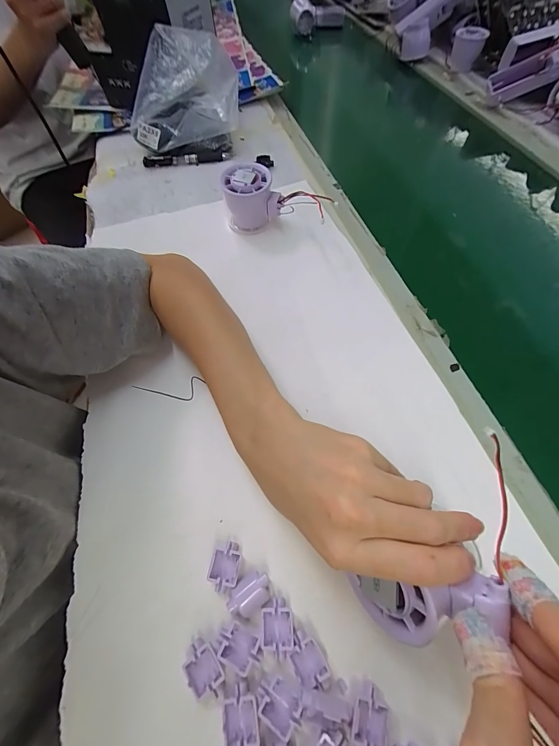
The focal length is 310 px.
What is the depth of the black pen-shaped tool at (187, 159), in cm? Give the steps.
Edges: (142, 163), (231, 154)
Physical span across the line of sight ~ 13.9 cm
Span in the image = sqrt((231 - 142)**2 + (163 - 154)**2) = 89 px
Depth = focal length * physical span / span in the image = 310 * 13.9 / 89 = 48.4 cm
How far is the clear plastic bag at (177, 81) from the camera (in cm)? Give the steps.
Edges: (161, 24), (161, 153)
Physical span across the line of sight ~ 19.0 cm
Span in the image = 153 - 24 = 129 px
Depth = focal length * physical span / span in the image = 310 * 19.0 / 129 = 45.7 cm
